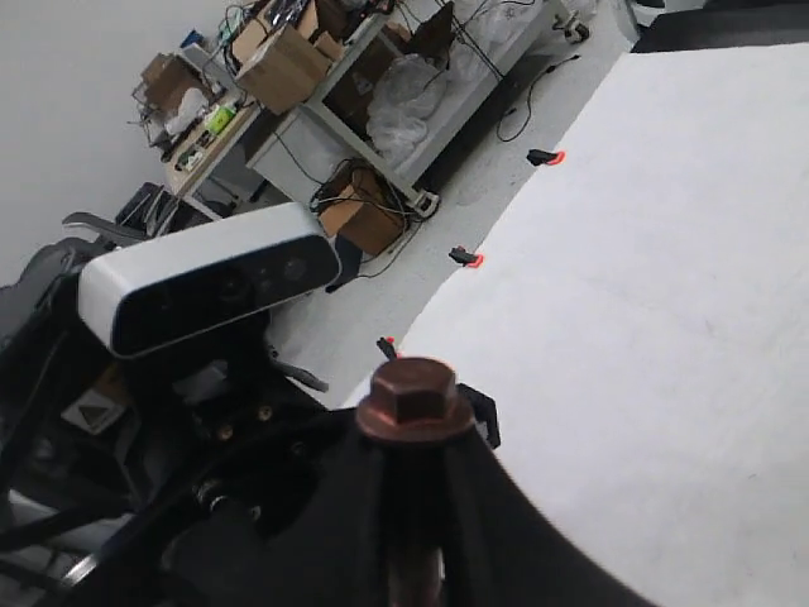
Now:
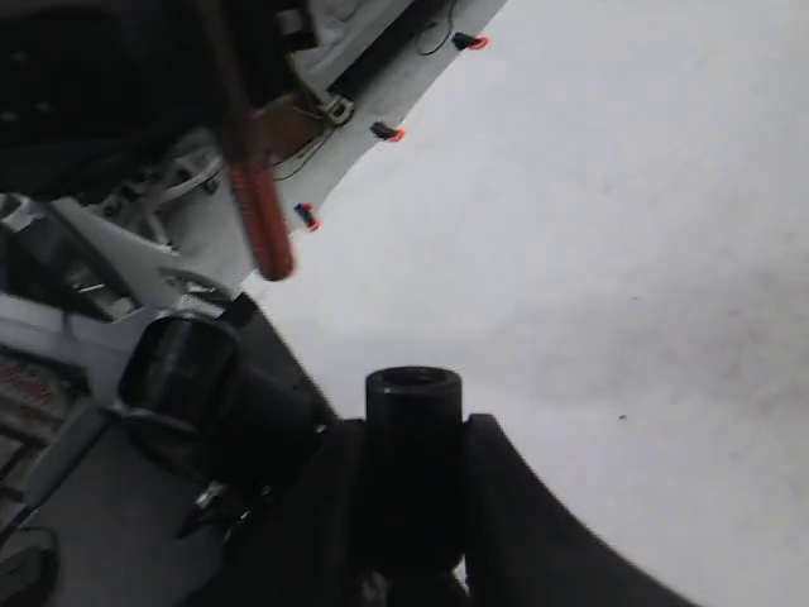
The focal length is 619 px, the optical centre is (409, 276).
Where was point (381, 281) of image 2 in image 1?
hidden
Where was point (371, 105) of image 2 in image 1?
[456, 195]
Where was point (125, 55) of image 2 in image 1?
moved
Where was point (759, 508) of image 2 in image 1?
out of view
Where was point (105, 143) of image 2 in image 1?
moved
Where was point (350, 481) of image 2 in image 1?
on the gripper
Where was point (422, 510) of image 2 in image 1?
moved
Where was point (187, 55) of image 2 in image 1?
moved
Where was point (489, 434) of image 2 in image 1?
on the gripper
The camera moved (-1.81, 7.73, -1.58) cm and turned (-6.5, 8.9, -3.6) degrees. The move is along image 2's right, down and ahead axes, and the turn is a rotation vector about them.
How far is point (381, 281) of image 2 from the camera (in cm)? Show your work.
Match in image 1: hidden, so can't triangulate
Depth ≈ 65.9 cm
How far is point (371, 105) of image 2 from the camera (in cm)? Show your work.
Match in image 1: (456, 195)
Lens distortion: small
Corrected for the turn = (456, 195) rotated by (6.5, -8.9, 3.6) degrees = (367, 122)
Shift in y = 122 - 105 = 17 px
Pixels from centre = 122 - 276 = -154 px
Depth = (focal length · move down - pixels from centre · move ahead) / shift = (619 · 7.73 - (-154) · (-1.58)) / 17 = (4784.87 - 243.32) / 17 = 4541.55 / 17 = 267.2 cm
